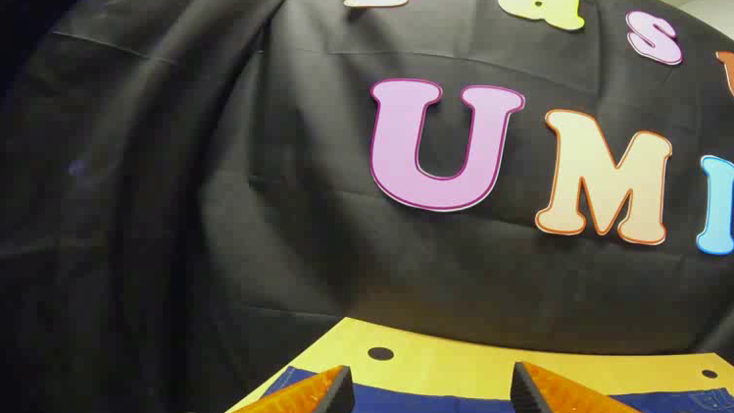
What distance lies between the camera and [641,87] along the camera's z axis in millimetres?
482

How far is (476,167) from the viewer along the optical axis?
2.044 ft

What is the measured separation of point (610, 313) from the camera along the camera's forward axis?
526 millimetres

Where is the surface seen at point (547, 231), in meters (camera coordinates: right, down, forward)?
(0.380, 0.055, 0.576)

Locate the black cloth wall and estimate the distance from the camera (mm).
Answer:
(300, 201), 758 mm

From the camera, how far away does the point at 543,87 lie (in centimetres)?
57.8

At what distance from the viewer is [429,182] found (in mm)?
653

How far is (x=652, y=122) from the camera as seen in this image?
484 mm

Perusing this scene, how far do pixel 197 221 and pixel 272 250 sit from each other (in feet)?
0.957

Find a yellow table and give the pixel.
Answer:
(456, 367)

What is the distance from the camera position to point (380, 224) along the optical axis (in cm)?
69.4

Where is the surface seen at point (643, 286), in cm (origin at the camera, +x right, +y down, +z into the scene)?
(64.8, 20.9, 49.7)

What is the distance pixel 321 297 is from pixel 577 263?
0.625 metres

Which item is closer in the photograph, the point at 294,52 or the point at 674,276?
the point at 674,276

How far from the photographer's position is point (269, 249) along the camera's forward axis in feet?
2.579

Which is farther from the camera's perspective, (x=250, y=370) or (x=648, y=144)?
(x=250, y=370)

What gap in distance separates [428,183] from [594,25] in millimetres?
682

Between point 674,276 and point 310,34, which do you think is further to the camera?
point 310,34

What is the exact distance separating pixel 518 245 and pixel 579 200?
181 mm
